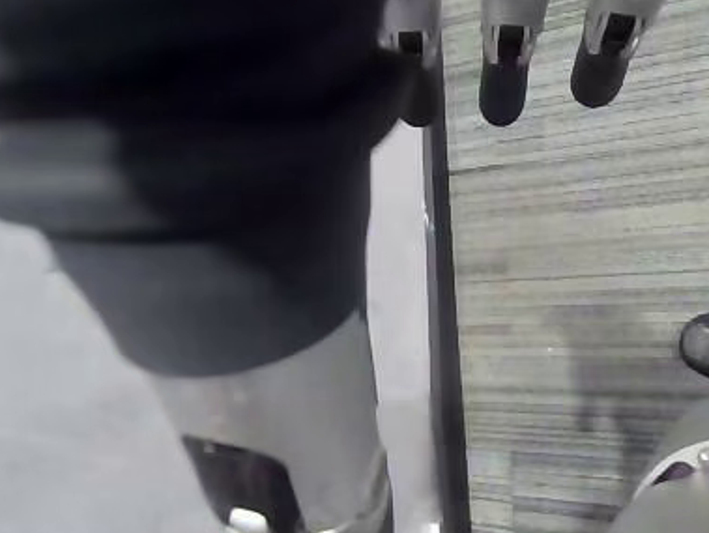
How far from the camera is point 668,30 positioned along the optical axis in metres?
0.563

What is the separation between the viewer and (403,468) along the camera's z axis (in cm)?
56.7

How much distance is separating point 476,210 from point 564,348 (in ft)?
0.631

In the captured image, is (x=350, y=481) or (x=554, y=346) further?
(x=554, y=346)

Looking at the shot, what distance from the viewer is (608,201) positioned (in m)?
0.584

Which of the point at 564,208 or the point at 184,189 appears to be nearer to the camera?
the point at 184,189

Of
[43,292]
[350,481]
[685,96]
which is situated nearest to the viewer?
[350,481]

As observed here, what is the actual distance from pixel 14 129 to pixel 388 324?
0.524 meters

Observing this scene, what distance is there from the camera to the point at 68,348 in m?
0.293

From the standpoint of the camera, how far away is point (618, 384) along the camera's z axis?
1.848 feet

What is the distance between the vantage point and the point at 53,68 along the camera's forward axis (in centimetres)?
4.5

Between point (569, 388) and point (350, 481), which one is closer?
point (350, 481)

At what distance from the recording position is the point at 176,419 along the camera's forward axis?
6.1 cm

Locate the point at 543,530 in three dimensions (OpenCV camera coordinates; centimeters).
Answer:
(20.3, 28.3, 59.2)

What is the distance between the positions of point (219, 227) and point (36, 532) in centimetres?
28.7

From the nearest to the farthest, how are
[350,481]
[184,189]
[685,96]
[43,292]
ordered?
[184,189] < [350,481] < [43,292] < [685,96]

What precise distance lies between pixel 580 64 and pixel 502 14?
3.3cm

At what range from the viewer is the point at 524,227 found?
63.4cm

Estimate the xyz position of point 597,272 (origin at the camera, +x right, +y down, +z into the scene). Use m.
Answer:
(0.263, 0.005, 0.585)

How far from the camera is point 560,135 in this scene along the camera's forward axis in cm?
62.1

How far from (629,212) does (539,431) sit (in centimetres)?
25.7

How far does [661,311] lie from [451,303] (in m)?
0.233

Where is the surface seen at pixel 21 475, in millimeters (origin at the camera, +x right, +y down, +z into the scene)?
(-145, 92, 272)
